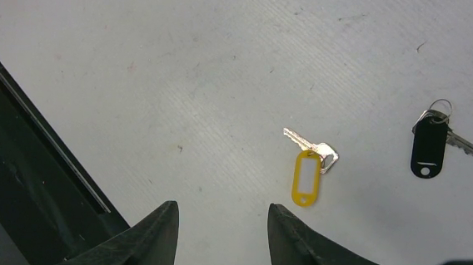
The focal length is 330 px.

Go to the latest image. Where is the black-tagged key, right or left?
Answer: right
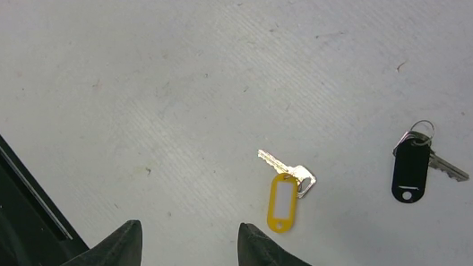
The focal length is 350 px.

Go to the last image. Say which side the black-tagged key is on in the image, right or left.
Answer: right
